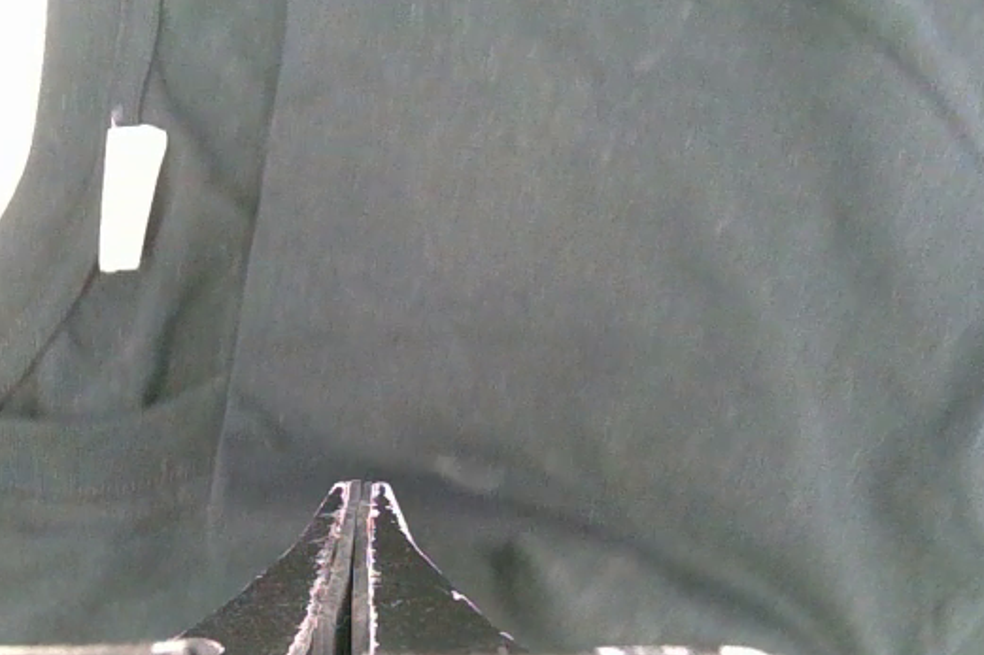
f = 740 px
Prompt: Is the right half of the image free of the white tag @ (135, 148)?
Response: Yes

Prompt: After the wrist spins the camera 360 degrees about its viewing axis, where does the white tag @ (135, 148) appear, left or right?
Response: Left

